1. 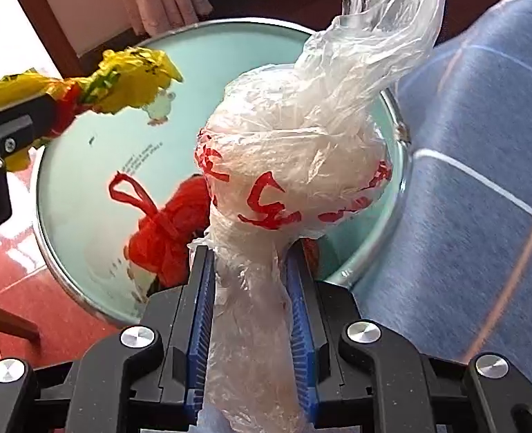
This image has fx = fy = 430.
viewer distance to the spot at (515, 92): 20.4 cm.
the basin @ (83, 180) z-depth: 27.7 cm.
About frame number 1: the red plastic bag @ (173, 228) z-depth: 32.0 cm.
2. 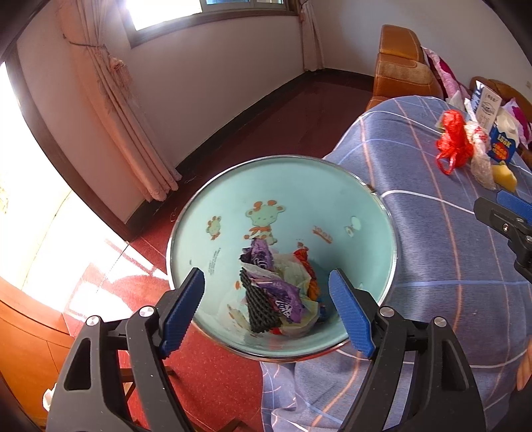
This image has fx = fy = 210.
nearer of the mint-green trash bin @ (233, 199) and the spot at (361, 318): The spot at (361, 318).
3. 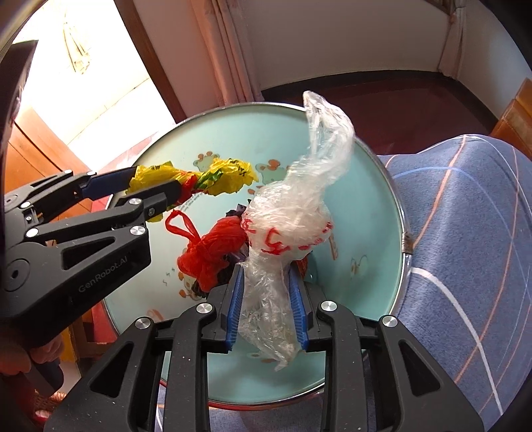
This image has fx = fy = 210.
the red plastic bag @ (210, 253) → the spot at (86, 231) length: 8.4 cm.
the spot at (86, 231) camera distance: 7.4 cm.
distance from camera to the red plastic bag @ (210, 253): 13.8 cm.
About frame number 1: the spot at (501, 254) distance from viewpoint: 16.5 cm.
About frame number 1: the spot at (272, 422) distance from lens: 13.4 cm.
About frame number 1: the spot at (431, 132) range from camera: 20.6 cm.
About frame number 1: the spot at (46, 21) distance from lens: 92.6 cm.
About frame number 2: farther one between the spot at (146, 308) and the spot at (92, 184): The spot at (92, 184).
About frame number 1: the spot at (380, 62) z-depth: 9.6 cm.
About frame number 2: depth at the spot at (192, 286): 9.4 cm.
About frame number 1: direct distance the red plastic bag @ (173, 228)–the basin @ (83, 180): 7.8 cm.
